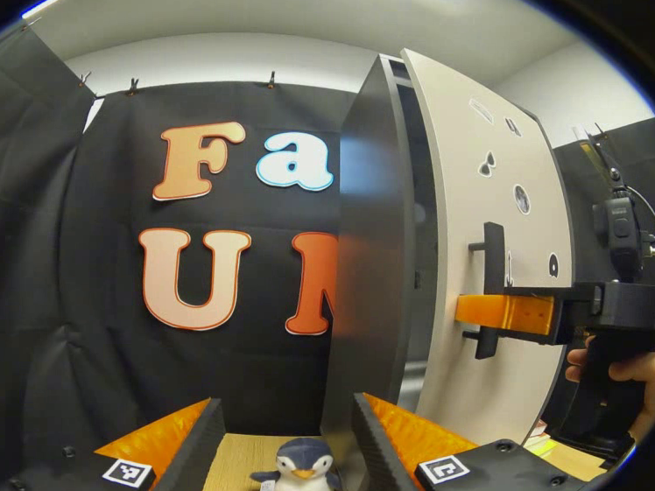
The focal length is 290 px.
Q: Please tell me whether pixel column 51, row 359 or the plush penguin at column 299, row 480 is farther from the camera. Reply in plain English.
A: Pixel column 51, row 359 is further away.
Q: depth from camera for the tall grey cabinet at column 373, row 262
Reply in plain English.
A: I'd say 39.5cm.
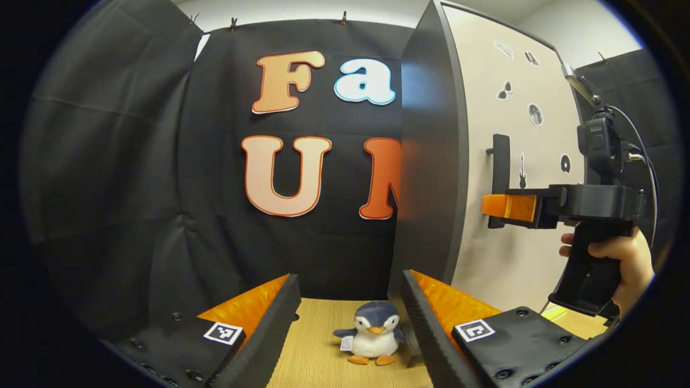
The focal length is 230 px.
Q: Please tell me whether the small stuffed penguin at column 375, row 340 or pixel column 358, row 212 is farther from the camera. Reply in plain English.
A: Pixel column 358, row 212 is further away.
Q: depth from camera for pixel column 515, row 116
Reply in plain English.
A: I'd say 25.5cm.
